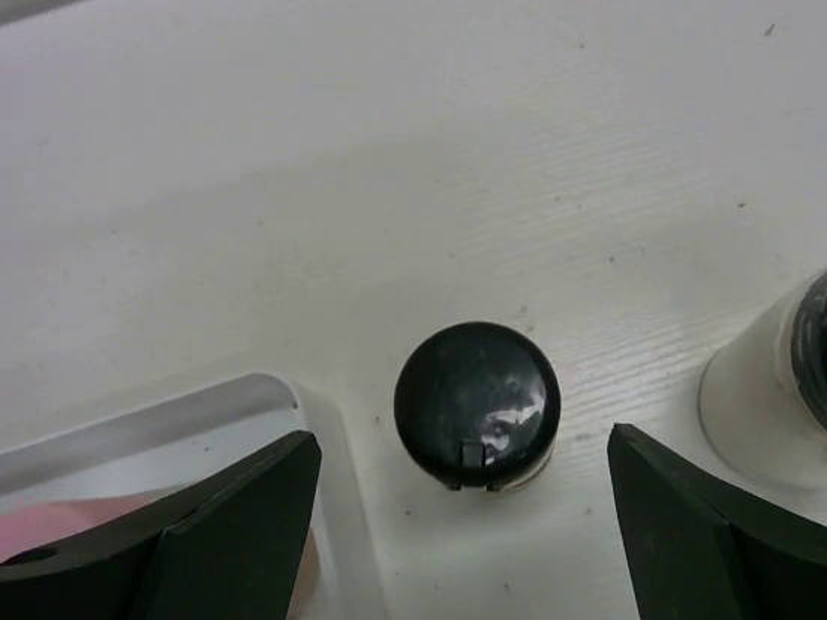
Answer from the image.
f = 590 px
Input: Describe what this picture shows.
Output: A gripper's two dark fingers are positioned over a pale surface, with a black-capped container between them, another at the right edge and a white tray at the lower left.
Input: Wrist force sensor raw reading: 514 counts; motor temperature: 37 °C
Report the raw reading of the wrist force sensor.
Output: 514 counts
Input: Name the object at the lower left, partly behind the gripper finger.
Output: a white tray
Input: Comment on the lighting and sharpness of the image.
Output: The lighting is dim and the image is slightly soft.
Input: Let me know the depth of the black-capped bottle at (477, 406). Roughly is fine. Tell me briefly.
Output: The depth is 14 centimeters.
